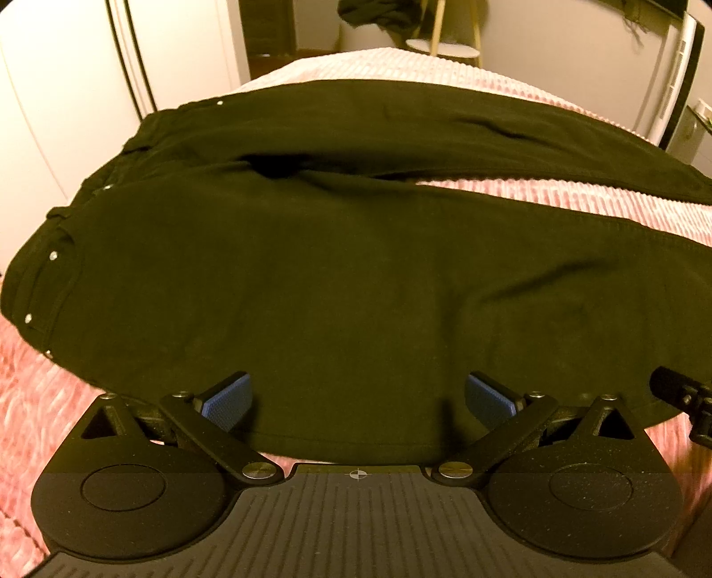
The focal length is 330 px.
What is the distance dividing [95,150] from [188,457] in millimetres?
1203

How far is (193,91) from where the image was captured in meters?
0.97

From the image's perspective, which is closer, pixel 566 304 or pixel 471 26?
pixel 566 304

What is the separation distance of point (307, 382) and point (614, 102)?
6.557 feet

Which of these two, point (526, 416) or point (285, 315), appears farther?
point (285, 315)

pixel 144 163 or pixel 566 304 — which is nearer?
pixel 566 304

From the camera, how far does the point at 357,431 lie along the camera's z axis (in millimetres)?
156

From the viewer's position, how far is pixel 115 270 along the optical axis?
0.19m

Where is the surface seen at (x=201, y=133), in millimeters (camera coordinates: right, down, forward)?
(-162, -169, 294)

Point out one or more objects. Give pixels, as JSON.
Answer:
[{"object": "pink ribbed bedspread", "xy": [578, 204]}]

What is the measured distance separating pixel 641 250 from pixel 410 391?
244mm

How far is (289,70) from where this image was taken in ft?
1.65

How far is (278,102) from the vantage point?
0.33m

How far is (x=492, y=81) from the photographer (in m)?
0.47

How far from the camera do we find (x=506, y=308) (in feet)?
0.63

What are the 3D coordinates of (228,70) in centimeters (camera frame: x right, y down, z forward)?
(-51.0, -89.4, 104.6)

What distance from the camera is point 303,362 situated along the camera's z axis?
6.93 inches

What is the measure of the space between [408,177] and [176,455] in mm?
265
